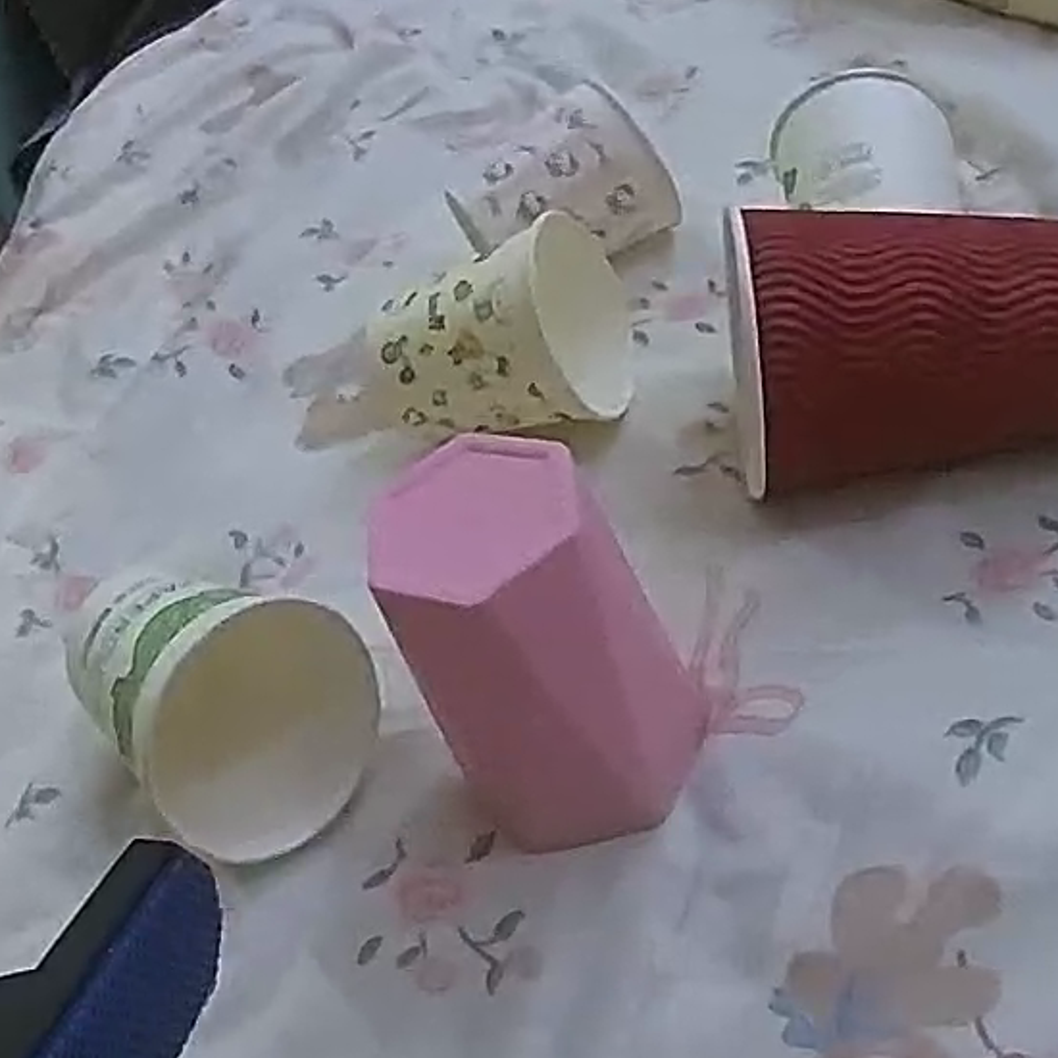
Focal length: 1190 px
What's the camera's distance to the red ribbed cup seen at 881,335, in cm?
30.3 centimetres or so.
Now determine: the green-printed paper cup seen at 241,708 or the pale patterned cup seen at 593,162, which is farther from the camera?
The pale patterned cup is further.
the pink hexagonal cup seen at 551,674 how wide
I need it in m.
Looks like 0.054 metres.
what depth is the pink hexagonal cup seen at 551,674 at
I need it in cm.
25.3 centimetres, roughly.
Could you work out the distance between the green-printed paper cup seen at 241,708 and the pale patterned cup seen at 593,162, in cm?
My estimate is 23.8 centimetres.
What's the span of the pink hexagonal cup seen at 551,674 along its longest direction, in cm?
Best guess, 10.4 centimetres.
